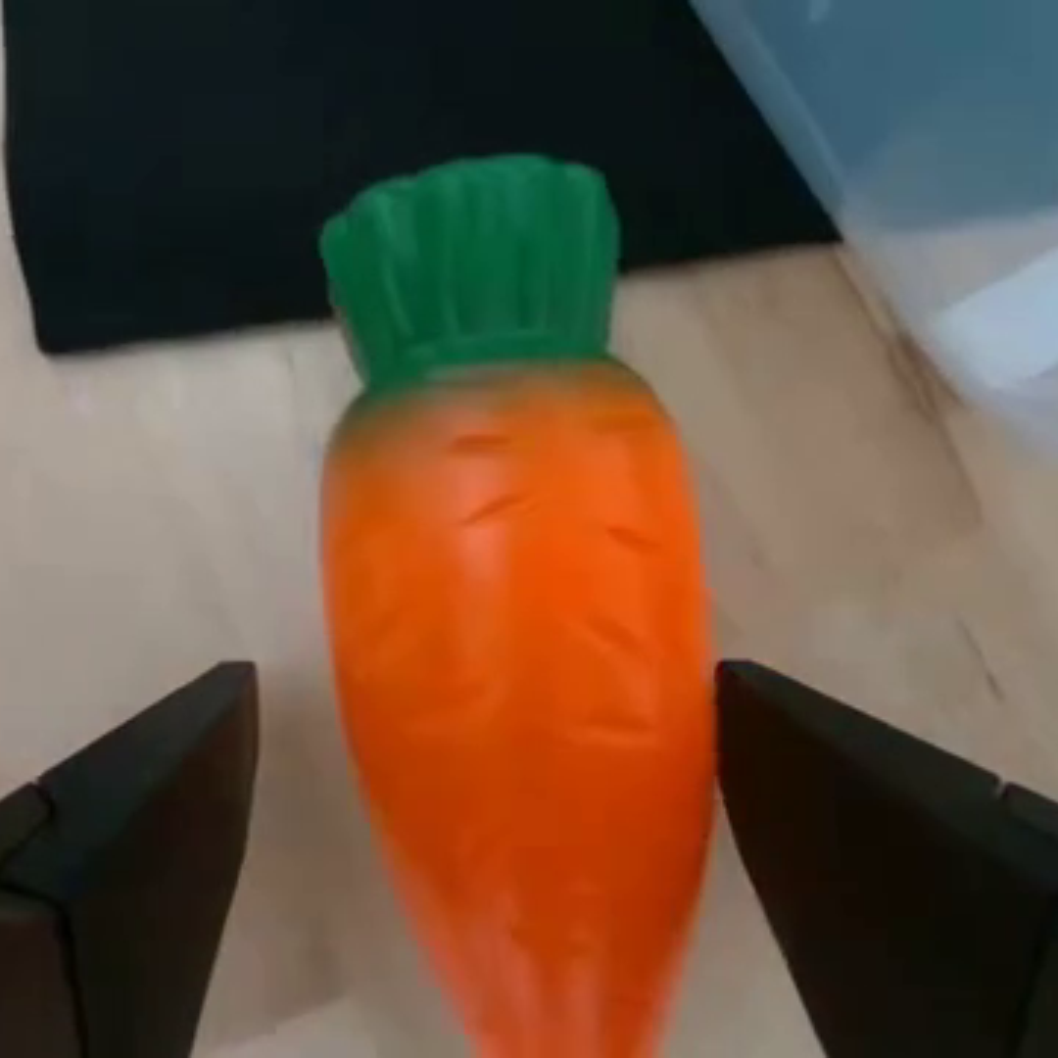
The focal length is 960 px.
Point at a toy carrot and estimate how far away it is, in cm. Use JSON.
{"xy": [512, 527], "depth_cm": 8.7}
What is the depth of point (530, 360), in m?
0.093
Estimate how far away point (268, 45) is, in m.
0.128
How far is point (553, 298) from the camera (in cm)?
9.6
